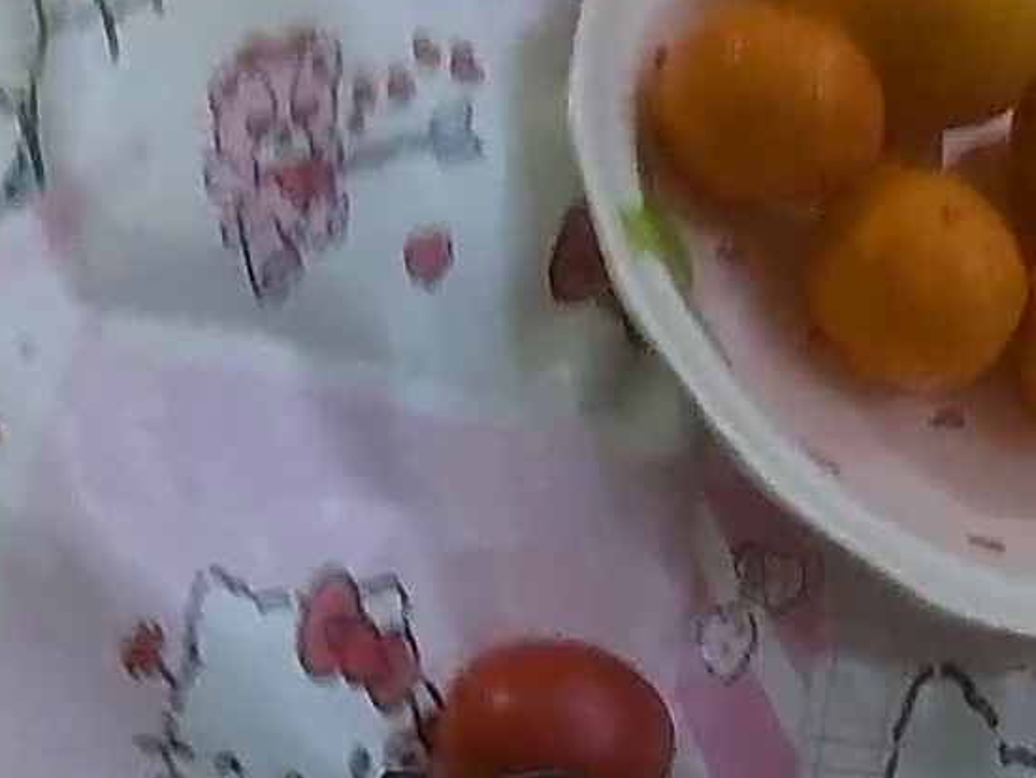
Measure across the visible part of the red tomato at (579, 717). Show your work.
Physical size ≈ 3.8 cm
Endpoints: (437, 717), (669, 717)
Size in pixels = 669 - 437 = 232 px
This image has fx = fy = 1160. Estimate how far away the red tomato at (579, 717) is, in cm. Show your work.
Distance = focal length * physical size / size in pixels = 1160 * 3.8 / 232 = 19.0 cm
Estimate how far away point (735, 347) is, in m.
0.214
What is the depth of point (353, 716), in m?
0.187
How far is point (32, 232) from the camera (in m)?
0.190
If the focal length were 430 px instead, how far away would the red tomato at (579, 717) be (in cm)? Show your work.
Distance = focal length * physical size / size in pixels = 430 * 3.8 / 232 = 7.0 cm
